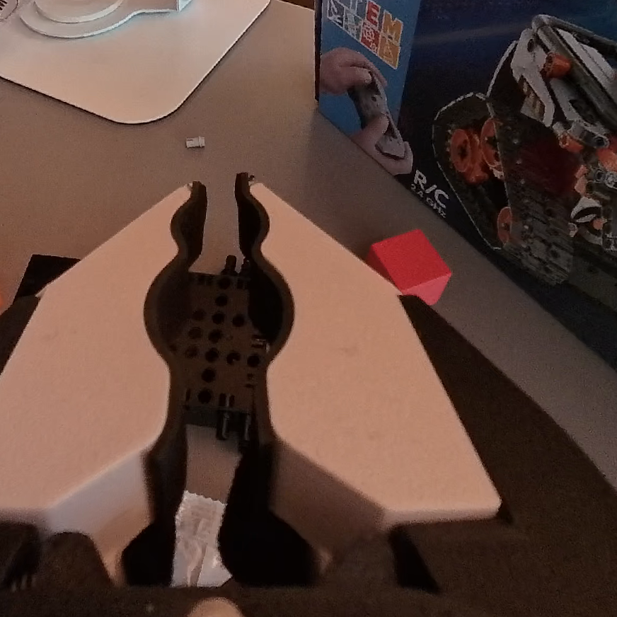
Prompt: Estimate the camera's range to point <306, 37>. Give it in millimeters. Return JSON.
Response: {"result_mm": 352}

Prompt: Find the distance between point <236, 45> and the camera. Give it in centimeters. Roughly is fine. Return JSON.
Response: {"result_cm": 34}

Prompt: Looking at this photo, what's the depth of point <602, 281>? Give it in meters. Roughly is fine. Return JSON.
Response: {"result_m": 0.23}

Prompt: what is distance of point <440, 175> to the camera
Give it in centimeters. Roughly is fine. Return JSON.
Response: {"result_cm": 26}

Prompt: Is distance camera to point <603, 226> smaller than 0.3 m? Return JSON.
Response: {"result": true}

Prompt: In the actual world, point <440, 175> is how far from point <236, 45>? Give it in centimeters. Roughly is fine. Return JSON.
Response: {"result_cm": 17}

